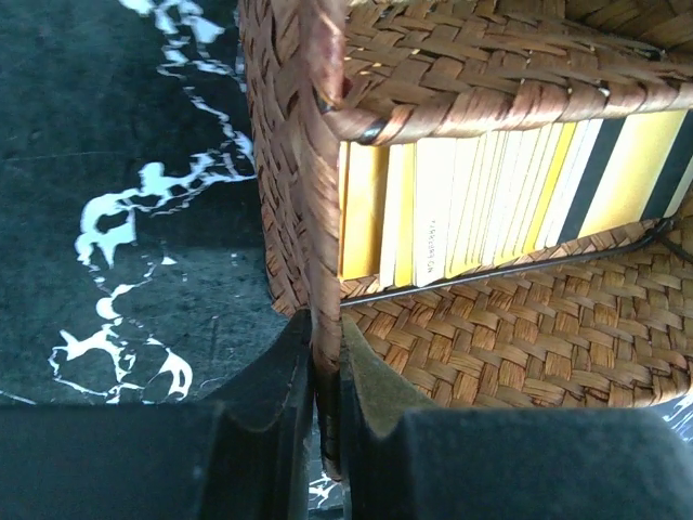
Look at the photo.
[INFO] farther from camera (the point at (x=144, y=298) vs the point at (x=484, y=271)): The point at (x=484, y=271)
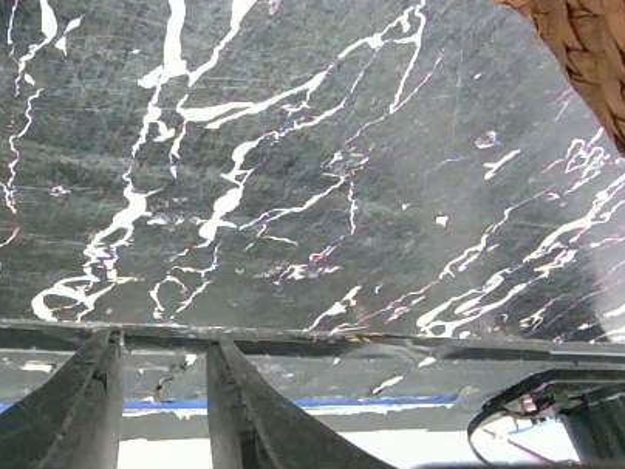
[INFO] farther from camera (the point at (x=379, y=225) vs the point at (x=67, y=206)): The point at (x=379, y=225)
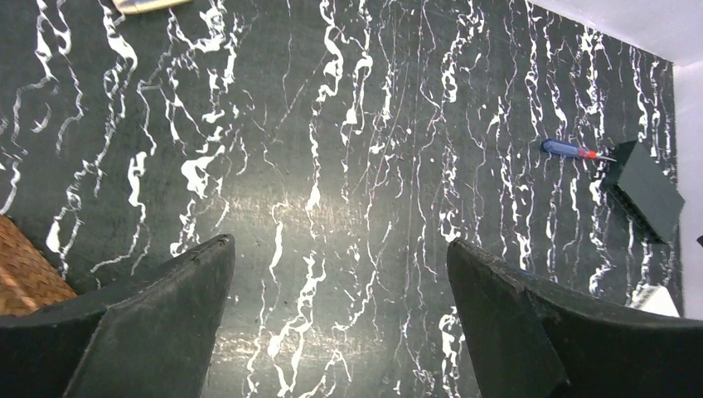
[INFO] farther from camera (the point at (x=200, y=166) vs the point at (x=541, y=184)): The point at (x=541, y=184)
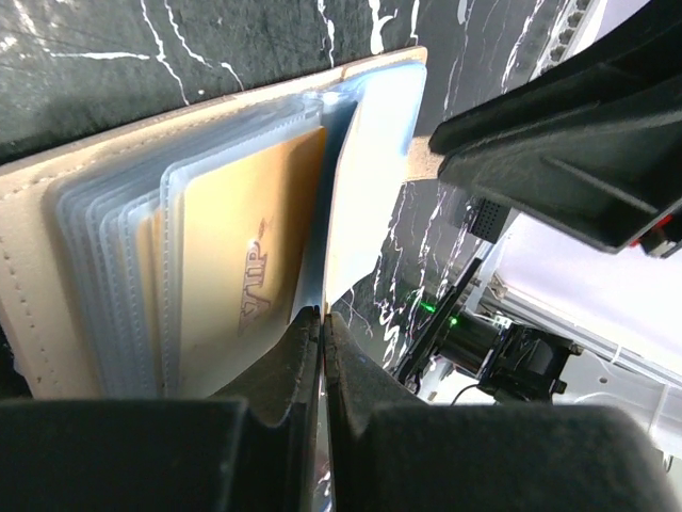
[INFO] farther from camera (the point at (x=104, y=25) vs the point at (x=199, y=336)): The point at (x=199, y=336)
